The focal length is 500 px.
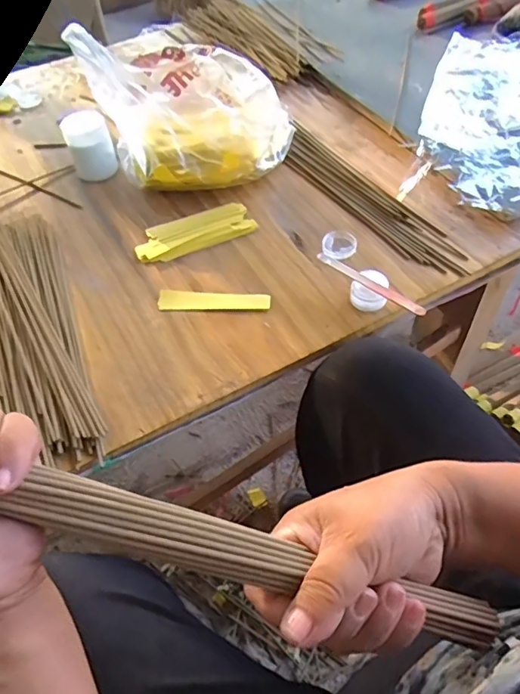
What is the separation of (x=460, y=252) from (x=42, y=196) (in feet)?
1.673

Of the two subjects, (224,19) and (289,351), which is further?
(224,19)

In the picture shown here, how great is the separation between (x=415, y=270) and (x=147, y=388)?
0.301 meters

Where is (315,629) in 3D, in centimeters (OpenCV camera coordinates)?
(2.4, 12.3, 21.8)

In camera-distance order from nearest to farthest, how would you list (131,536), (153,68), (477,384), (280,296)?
(131,536) < (280,296) < (153,68) < (477,384)

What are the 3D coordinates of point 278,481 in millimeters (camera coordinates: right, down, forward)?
(31, 225, 841)

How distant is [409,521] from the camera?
25.2 centimetres

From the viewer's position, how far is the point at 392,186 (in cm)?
61.0

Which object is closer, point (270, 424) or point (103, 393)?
point (103, 393)

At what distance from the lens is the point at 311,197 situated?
610 mm

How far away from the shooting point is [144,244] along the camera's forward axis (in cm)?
57.2

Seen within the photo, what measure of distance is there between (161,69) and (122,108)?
10.4 centimetres

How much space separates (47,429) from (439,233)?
44.8 cm

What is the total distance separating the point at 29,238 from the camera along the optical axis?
58.5 cm

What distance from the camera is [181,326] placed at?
0.505 m

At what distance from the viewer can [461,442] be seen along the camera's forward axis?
0.406 metres

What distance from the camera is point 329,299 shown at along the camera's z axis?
0.516m

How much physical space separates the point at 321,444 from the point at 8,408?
11.11 inches

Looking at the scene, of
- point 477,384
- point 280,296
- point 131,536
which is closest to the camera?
point 131,536

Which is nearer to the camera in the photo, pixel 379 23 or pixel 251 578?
pixel 251 578

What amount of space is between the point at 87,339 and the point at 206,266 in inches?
5.84

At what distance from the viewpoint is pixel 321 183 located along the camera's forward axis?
0.623 m

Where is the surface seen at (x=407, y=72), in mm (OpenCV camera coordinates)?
(219, -406, 741)
